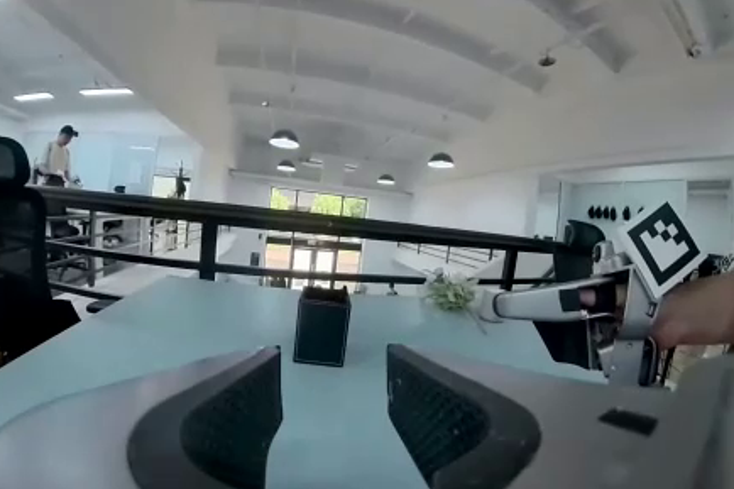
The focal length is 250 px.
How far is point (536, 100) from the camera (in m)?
4.198
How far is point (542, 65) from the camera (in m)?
2.174
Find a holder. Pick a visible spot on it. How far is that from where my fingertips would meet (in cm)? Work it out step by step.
Where the fingertips would meet: pixel (358, 341), depth ≈ 11.0 cm
Holder: pixel (323, 329), depth ≈ 42.2 cm
Ahead = object depth - fingertip depth = 42.2 - 11.0 = 31.2 cm
Right of the fingertips ≈ -3.7 cm
Down from the fingertips ≈ 12.9 cm
Distance = √(ahead² + right² + down²) = √(31.2² + (-3.7)² + 12.9²) = 34.0 cm
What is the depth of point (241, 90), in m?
4.996
